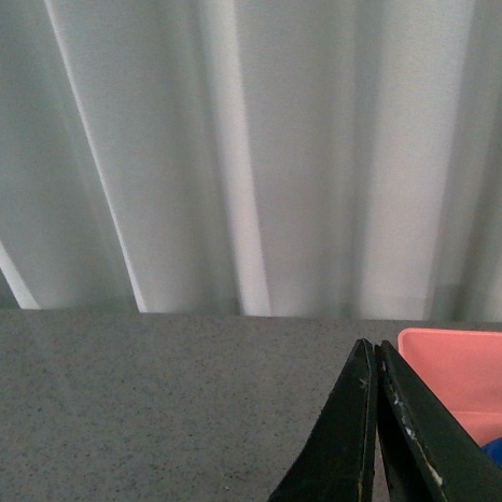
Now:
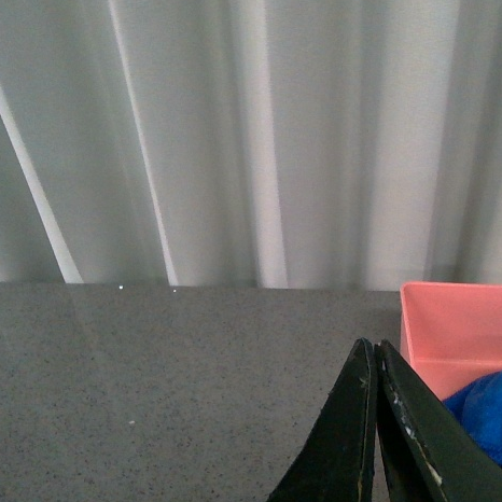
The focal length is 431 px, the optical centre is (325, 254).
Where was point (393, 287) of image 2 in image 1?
[390, 315]
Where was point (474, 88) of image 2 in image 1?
[488, 93]
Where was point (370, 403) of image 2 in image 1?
on the gripper
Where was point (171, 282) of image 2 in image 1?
[140, 308]
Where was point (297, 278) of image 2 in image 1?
[282, 304]
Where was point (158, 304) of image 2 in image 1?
[122, 336]
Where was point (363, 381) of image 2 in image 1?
on the gripper
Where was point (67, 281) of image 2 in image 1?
[22, 307]
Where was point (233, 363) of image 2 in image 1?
[202, 415]
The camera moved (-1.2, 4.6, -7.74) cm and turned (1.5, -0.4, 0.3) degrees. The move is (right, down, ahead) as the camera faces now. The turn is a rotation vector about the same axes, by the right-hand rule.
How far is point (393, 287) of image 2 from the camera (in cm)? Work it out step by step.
Same point in image 1: (390, 315)
Lens distortion: small
With the camera's turn undone = (390, 315) rotated by (-1.5, 0.4, -0.3) degrees = (394, 326)
Disparity in y = 326 - 287 = 39 px
Pixels from centre = 326 - 254 = 72 px
Depth = (focal length * move down - pixels from centre * move ahead) / disparity = (431 * 4.6 - 72 * (-7.74)) / 39 = (1982.6 - (-557.28)) / 39 = 2539.88 / 39 = 65.1 cm
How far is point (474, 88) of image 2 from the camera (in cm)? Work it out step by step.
Same point in image 1: (488, 93)
Lens distortion: small
With the camera's turn undone = (488, 93) rotated by (-1.5, 0.4, -0.3) degrees = (489, 104)
Disparity in y = 104 - 88 = 16 px
Pixels from centre = 104 - 254 = -150 px
Depth = (focal length * move down - pixels from centre * move ahead) / disparity = (431 * 4.6 - (-150) * (-7.74)) / 16 = (1982.6 - 1161) / 16 = 821.6 / 16 = 51.4 cm
